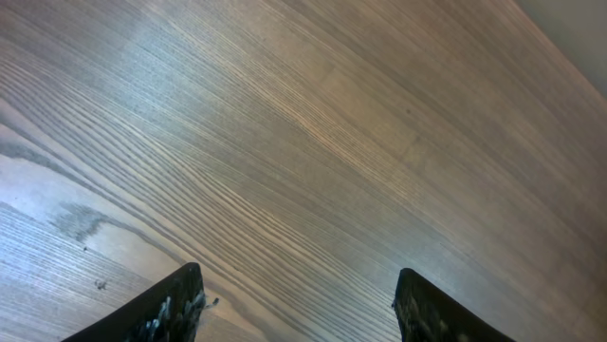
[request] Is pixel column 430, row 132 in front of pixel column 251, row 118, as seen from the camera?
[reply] Nope.
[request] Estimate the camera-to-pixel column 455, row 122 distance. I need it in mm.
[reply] 485 millimeters.
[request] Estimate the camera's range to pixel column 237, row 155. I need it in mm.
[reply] 405 millimeters.
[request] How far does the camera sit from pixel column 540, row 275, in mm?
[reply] 543 millimeters.
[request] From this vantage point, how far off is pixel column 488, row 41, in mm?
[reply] 493 millimeters.
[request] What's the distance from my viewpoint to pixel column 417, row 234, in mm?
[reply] 477 millimeters.
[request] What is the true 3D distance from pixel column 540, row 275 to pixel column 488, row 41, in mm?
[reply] 418 millimeters.
